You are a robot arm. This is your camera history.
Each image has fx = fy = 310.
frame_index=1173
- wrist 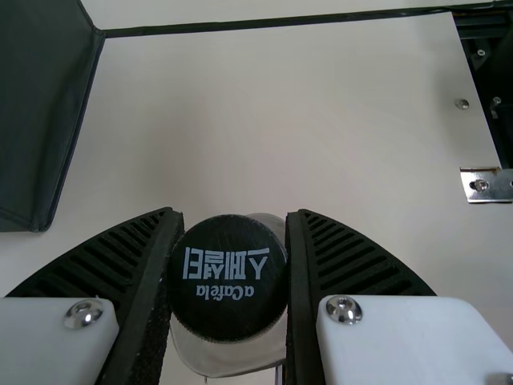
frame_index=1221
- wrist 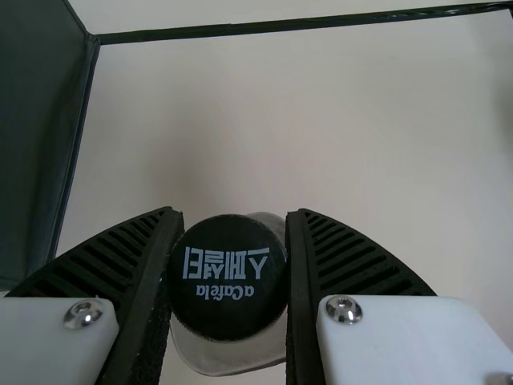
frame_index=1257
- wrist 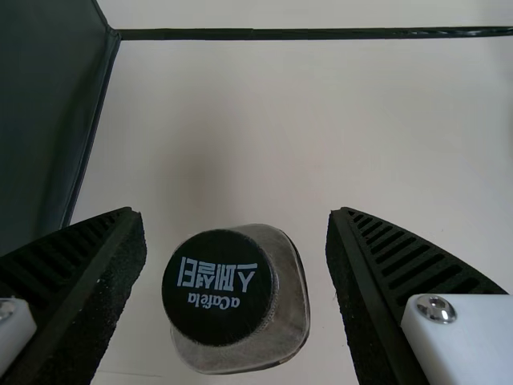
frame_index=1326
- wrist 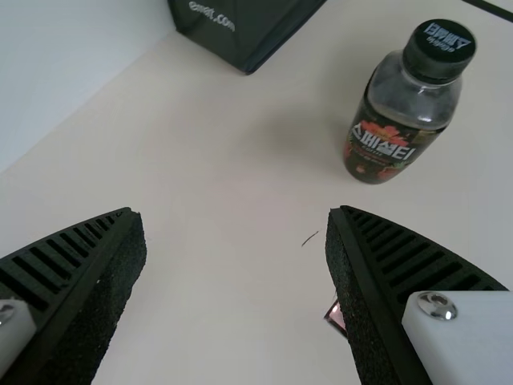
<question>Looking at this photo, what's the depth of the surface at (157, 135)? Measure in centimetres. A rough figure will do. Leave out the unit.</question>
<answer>36</answer>
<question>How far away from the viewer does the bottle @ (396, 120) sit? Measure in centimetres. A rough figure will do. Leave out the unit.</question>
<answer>23</answer>
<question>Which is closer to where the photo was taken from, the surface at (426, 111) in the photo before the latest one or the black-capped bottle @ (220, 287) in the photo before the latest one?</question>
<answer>black-capped bottle @ (220, 287) in the photo before the latest one</answer>
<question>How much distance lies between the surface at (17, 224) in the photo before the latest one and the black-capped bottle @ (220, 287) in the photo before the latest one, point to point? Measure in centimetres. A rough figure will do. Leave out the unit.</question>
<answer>22</answer>
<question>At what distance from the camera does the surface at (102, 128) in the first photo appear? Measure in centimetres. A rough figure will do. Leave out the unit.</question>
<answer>37</answer>
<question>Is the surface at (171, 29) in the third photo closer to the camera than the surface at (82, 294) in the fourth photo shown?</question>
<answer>No.</answer>
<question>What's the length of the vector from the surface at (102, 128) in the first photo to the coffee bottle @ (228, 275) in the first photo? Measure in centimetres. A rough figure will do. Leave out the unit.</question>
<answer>34</answer>
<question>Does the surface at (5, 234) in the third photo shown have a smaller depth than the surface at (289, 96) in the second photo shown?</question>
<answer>Yes.</answer>
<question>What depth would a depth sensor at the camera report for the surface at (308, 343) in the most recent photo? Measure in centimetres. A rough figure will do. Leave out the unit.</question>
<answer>28</answer>
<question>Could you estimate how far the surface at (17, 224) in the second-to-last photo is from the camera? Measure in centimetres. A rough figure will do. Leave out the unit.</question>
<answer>24</answer>
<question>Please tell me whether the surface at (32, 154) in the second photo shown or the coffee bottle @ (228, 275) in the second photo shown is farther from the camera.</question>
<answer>surface at (32, 154) in the second photo shown</answer>
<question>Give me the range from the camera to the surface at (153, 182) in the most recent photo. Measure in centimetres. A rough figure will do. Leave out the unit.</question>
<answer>34</answer>
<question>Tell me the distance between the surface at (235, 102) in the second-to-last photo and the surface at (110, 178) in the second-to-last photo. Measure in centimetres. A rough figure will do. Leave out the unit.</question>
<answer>14</answer>
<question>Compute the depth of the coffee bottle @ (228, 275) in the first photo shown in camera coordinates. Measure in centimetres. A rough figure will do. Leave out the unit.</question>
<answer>9</answer>
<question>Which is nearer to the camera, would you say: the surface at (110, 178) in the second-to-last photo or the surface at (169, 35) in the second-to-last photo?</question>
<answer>surface at (110, 178) in the second-to-last photo</answer>
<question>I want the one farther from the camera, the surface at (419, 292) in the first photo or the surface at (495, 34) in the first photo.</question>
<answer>surface at (495, 34) in the first photo</answer>
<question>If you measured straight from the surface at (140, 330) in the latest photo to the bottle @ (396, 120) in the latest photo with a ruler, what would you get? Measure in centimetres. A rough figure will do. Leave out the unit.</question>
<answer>29</answer>
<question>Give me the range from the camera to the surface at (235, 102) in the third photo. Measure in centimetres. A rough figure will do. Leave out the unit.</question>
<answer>32</answer>
